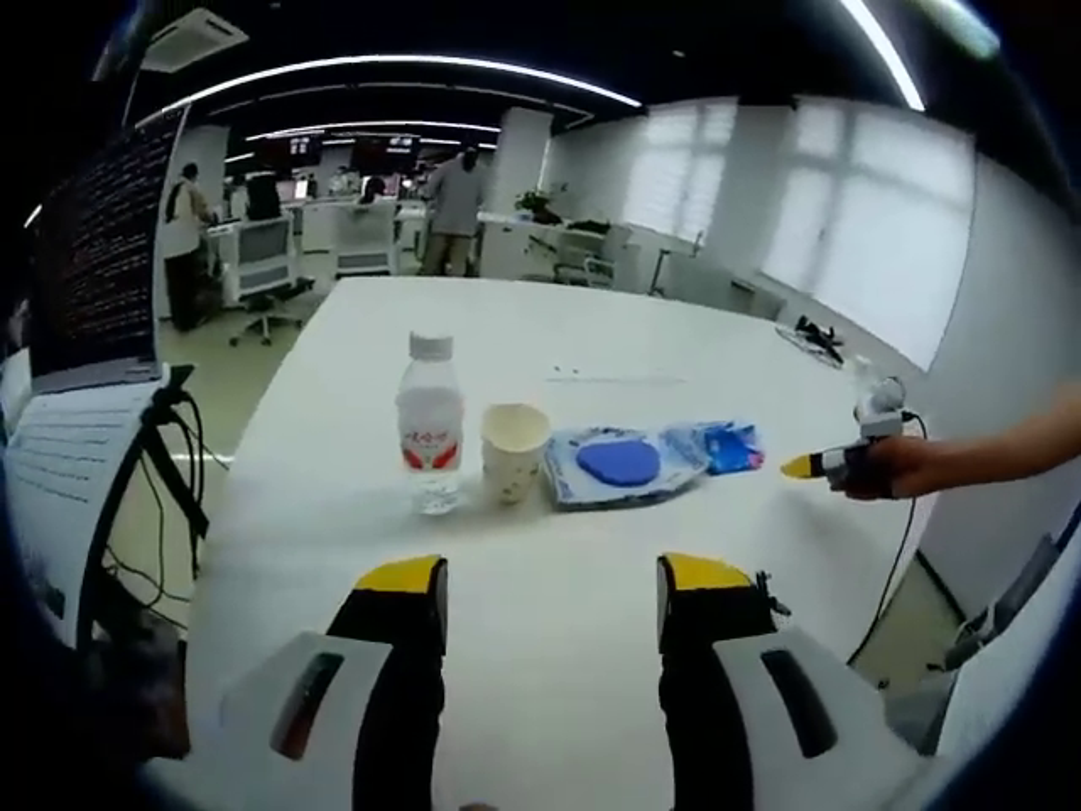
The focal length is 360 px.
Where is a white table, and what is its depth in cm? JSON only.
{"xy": [558, 674], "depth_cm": 21.7}
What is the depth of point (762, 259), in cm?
252.4
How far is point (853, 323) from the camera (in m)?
1.839
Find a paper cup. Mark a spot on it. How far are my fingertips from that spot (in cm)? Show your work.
Where the fingertips would meet: pixel (545, 542), depth: about 12.4 cm
Paper cup: pixel (512, 450), depth: about 30.7 cm
Forward = object depth - fingertip depth = 30.7 - 12.4 = 18.3 cm
Right of the fingertips: about -3.2 cm
Down from the fingertips: about -1.1 cm
Distance = sqrt(forward^2 + right^2 + down^2) = sqrt(18.3^2 + (-3.2)^2 + (-1.1)^2) = 18.6 cm
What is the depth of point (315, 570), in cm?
24.0
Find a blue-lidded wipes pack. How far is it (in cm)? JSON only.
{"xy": [619, 465], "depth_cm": 42.1}
